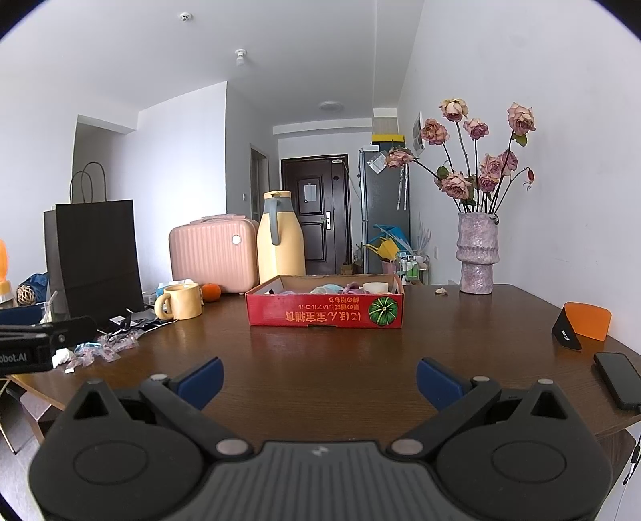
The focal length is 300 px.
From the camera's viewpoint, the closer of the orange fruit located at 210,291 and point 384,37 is the orange fruit located at 210,291.
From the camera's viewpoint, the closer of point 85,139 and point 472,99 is point 472,99.
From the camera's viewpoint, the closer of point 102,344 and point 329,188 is point 102,344.
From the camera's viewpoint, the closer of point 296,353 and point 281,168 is point 296,353.
